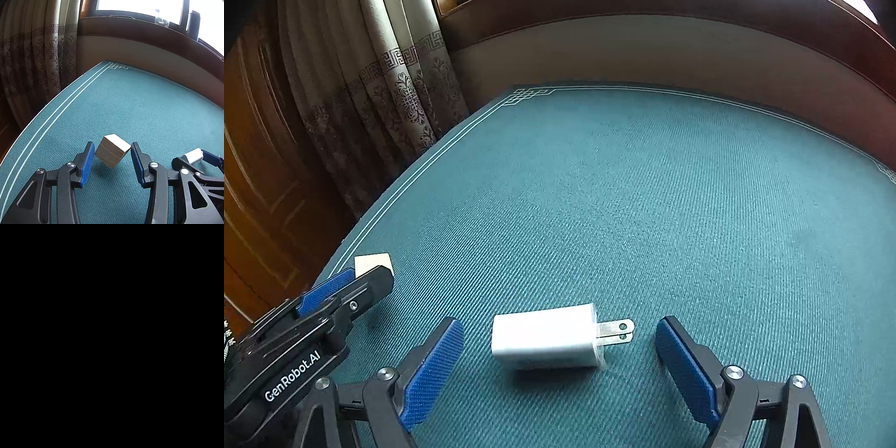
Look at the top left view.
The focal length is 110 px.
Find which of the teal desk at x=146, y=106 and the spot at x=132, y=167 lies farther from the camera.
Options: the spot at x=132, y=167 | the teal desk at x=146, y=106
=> the teal desk at x=146, y=106
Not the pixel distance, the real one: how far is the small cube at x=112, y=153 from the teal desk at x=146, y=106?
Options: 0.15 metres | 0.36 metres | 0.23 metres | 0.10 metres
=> 0.15 metres
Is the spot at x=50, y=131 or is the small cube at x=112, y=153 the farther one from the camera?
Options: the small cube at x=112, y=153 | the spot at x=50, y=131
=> the spot at x=50, y=131
